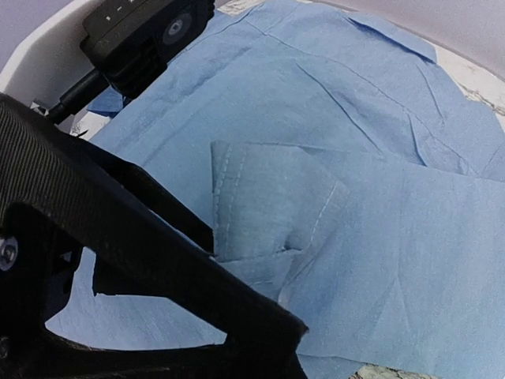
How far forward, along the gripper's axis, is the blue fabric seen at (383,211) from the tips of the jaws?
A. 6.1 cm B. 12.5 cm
B

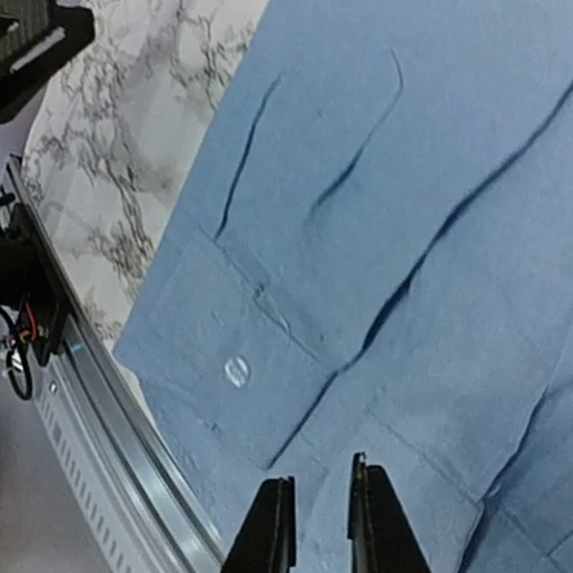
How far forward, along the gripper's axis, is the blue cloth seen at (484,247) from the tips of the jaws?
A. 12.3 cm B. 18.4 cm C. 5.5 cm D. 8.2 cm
D

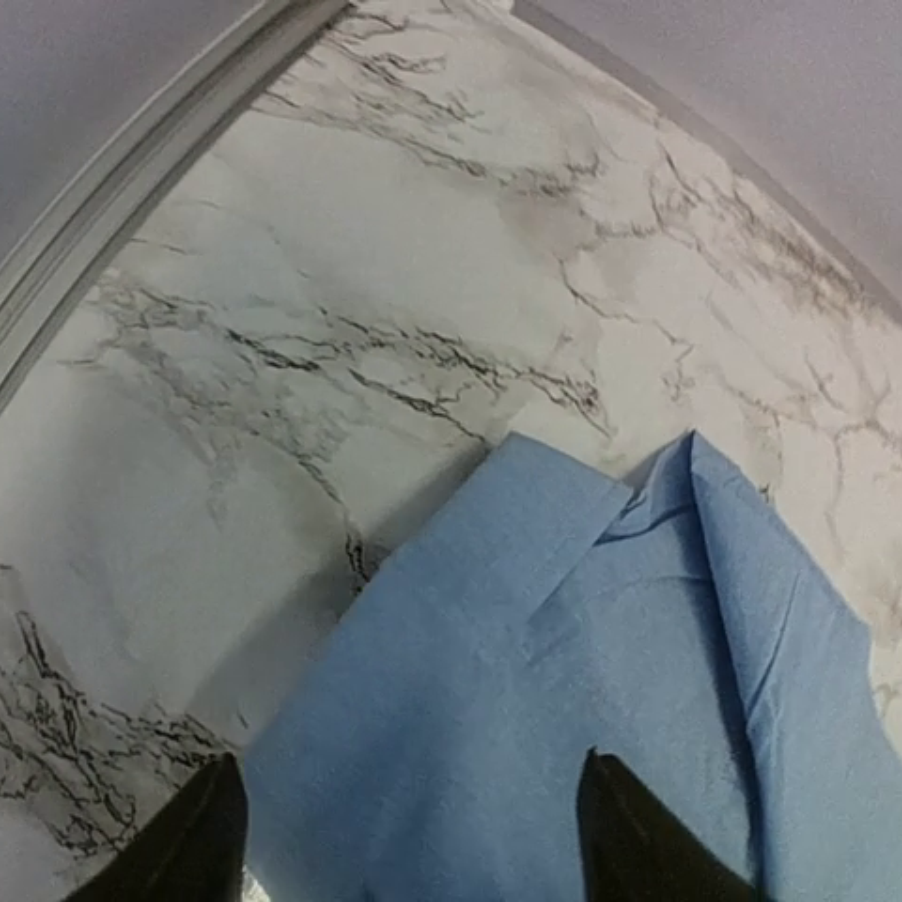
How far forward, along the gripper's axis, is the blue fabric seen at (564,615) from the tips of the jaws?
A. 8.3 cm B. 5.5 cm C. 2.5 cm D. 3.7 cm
A

